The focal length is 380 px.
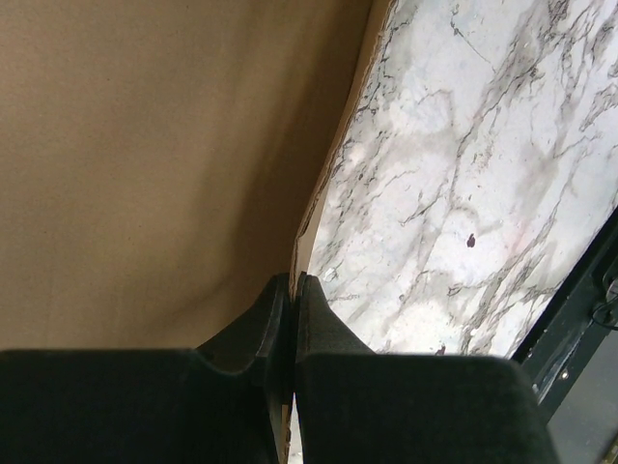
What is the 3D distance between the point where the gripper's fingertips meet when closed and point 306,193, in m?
0.040

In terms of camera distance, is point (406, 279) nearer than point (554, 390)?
Yes

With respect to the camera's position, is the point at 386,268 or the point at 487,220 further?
the point at 487,220

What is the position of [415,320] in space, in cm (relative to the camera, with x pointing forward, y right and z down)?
(23.3, 6.4, 5.2)

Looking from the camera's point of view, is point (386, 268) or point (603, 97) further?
point (603, 97)

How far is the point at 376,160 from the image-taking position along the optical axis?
180mm

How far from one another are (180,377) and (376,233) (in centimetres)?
16.4

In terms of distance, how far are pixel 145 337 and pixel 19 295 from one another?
0.044 metres

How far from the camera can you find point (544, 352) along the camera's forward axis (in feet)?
1.145

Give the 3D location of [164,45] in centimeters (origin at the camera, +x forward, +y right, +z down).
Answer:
(12.0, -4.7, -6.1)

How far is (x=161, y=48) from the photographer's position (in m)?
0.120

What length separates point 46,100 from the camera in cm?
10.9

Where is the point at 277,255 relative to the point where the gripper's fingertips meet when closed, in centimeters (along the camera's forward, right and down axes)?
(1.5, -0.8, -1.1)

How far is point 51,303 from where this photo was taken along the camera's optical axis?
0.126 m

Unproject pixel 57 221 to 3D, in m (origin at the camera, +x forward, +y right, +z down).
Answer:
(0.119, -0.081, -0.005)

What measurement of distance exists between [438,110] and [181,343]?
164 mm

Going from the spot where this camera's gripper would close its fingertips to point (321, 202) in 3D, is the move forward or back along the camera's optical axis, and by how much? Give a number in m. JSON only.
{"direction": "forward", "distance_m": 0.021}

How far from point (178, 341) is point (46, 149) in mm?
85

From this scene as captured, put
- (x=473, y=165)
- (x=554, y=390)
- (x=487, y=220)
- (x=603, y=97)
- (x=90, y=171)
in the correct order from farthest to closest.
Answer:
(x=554, y=390)
(x=603, y=97)
(x=487, y=220)
(x=473, y=165)
(x=90, y=171)

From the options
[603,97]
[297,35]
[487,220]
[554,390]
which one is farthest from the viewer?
[554,390]

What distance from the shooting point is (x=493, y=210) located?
0.788 feet

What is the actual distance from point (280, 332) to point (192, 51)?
0.095 meters

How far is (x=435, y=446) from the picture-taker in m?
0.029

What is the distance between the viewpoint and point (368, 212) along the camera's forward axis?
187mm

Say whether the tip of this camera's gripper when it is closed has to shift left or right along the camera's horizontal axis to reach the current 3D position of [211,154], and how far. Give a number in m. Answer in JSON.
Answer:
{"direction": "left", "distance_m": 0.030}

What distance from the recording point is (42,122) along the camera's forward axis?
110mm

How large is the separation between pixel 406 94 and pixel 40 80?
14.3cm
